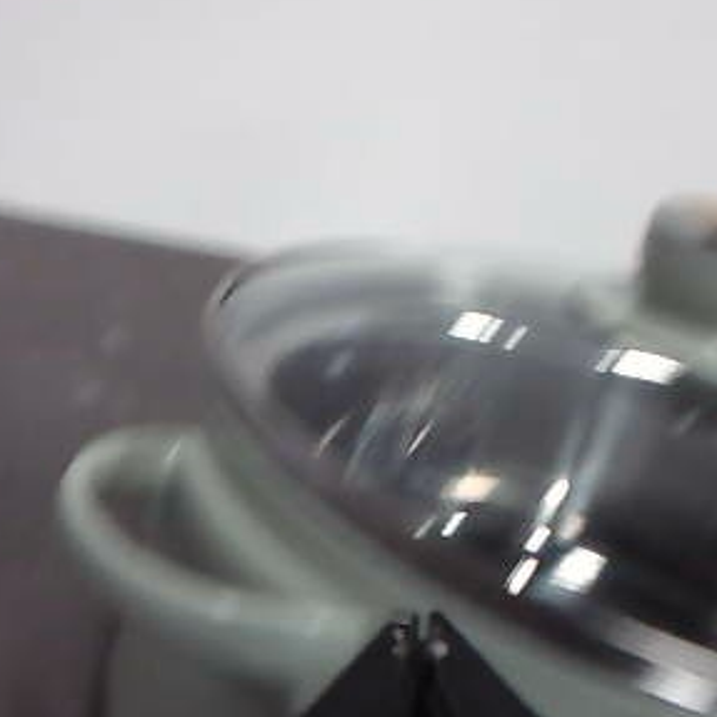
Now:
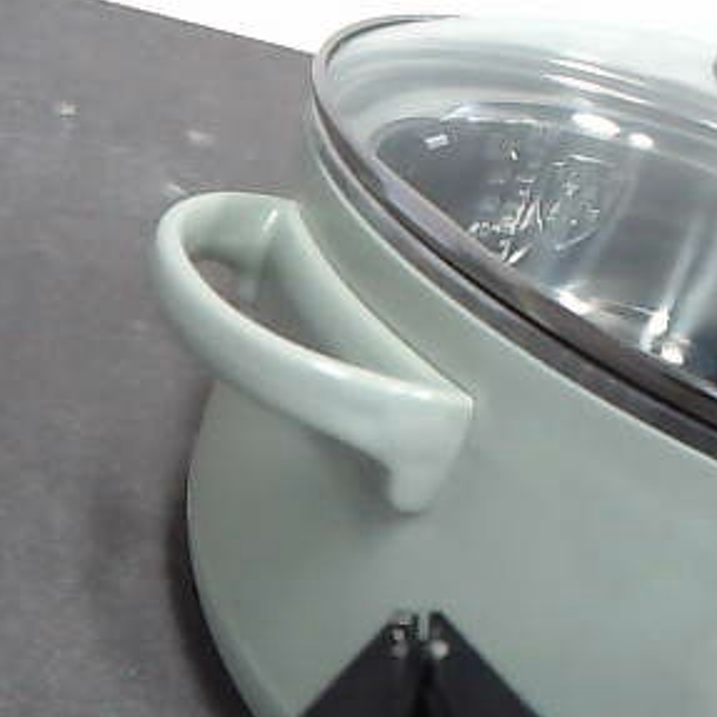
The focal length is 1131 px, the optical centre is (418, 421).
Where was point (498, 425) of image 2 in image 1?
hidden
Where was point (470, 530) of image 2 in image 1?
out of view
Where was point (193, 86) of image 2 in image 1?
[104, 289]
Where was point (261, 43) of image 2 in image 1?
[169, 243]
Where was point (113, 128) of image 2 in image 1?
[27, 338]
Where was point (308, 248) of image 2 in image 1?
[206, 486]
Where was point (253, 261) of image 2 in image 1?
[157, 497]
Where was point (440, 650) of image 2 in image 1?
on the gripper
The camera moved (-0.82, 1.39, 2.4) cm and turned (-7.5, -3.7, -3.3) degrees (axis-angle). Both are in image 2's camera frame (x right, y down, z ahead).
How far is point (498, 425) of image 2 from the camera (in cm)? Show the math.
In image 1: hidden, so can't triangulate
Estimated depth ≈ 19.5 cm
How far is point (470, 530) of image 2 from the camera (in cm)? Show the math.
In image 1: out of view, so can't triangulate
Estimated depth ≈ 20.3 cm
